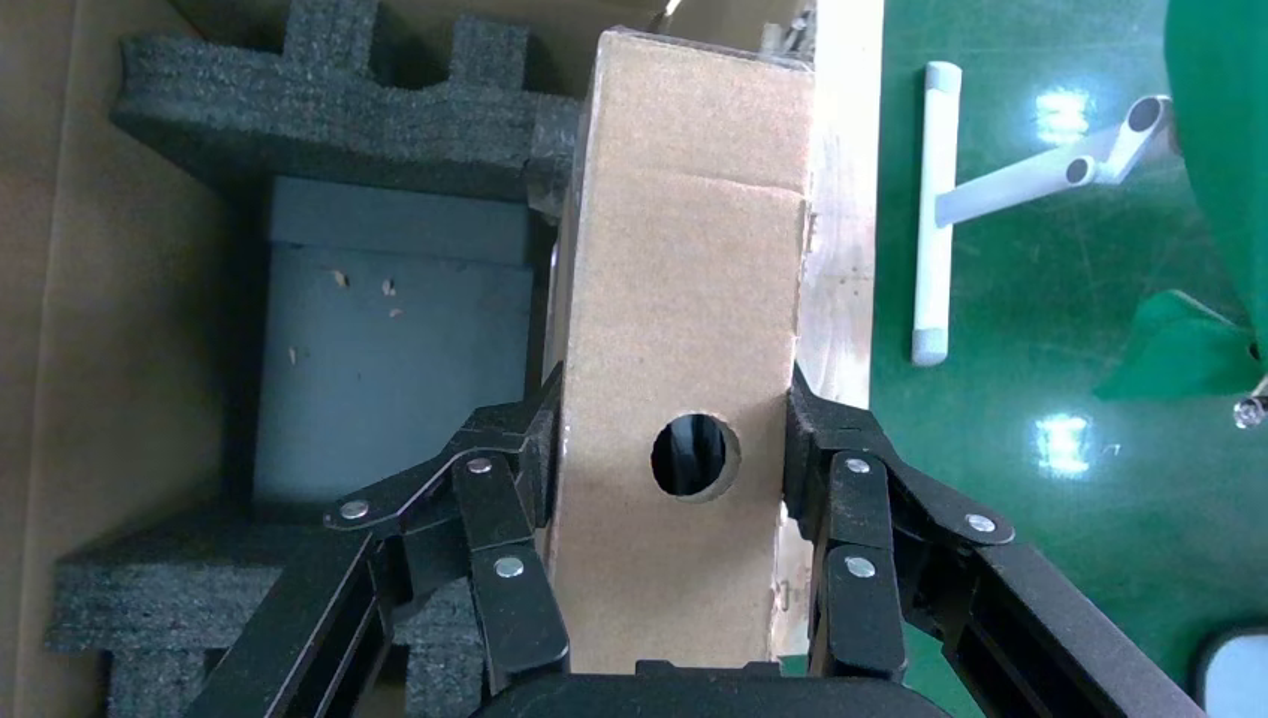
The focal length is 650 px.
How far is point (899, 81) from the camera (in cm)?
120.0
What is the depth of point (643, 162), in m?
0.14
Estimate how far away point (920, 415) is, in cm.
124.5
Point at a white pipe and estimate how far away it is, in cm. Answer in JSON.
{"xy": [944, 75], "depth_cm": 119.7}
